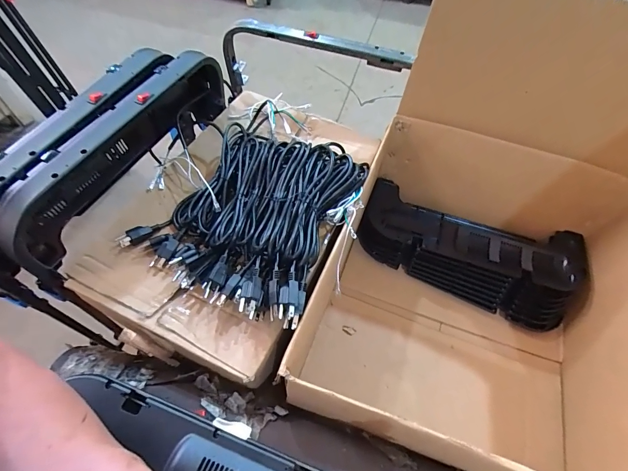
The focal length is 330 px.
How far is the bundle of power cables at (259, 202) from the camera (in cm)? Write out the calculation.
Opposite edges: (299, 139), (211, 303)
Actual size ≈ 32.9 cm
Size in the image = √((299 - 211)² + (303 - 139)²) = 186 px
Depth = focal length · actual size / size in the image = 330 · 32.9 / 186 = 58.4 cm
